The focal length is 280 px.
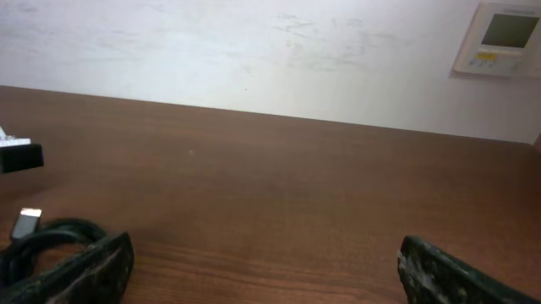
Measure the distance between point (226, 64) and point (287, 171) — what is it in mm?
281

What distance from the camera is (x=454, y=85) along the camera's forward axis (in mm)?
566

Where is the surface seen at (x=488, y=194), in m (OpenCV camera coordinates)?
(0.348, 0.070, 0.431)

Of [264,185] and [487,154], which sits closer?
[264,185]

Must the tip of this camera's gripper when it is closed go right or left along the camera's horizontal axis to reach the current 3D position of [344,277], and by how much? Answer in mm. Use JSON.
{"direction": "right", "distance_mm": 78}

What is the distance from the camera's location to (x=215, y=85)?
0.602 meters

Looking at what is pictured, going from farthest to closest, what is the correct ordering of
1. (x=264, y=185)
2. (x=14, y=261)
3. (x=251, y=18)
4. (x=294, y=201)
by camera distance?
(x=251, y=18)
(x=264, y=185)
(x=294, y=201)
(x=14, y=261)

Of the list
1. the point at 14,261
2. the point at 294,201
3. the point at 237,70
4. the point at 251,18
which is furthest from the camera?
the point at 237,70

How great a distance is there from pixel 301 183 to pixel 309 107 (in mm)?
250

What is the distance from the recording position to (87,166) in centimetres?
40.2

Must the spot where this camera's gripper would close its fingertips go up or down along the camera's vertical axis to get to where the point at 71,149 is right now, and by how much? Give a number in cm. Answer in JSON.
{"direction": "up", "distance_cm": 3.7}

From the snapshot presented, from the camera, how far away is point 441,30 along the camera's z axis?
1.695 feet

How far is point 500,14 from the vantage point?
0.488 m

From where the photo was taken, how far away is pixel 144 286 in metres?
0.253

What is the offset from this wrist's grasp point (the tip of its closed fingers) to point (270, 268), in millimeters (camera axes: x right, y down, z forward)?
(3, 87, 187)

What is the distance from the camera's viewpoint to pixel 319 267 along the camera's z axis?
28.8 centimetres

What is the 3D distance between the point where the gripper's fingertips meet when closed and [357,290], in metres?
0.220

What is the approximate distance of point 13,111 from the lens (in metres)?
0.533

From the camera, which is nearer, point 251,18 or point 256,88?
point 251,18

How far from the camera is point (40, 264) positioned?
0.263 m

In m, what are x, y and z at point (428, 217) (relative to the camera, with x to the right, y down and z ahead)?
(0.219, 0.091, 0.372)

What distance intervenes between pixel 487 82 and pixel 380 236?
45.4cm

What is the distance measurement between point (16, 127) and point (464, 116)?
2.899 feet

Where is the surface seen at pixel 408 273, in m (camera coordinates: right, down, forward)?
(0.046, 0.040, 0.090)

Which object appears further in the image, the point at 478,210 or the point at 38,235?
the point at 478,210

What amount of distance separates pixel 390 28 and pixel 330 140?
242 millimetres

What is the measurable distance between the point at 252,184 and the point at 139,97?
39.4cm
